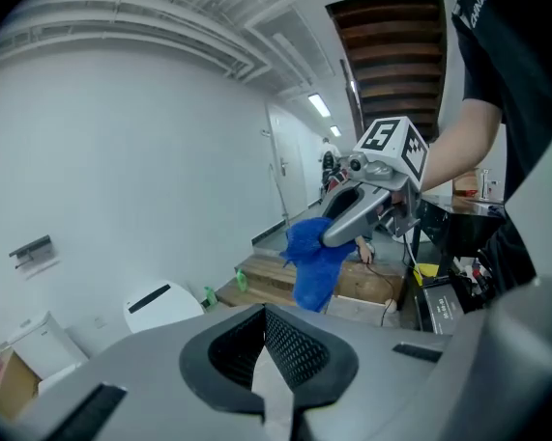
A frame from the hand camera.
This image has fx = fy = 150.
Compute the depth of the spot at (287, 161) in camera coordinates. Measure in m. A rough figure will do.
About 2.5m
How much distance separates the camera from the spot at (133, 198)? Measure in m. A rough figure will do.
About 0.8m
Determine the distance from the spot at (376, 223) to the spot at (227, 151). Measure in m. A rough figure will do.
About 1.7m
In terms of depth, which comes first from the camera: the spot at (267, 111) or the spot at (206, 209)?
The spot at (206, 209)
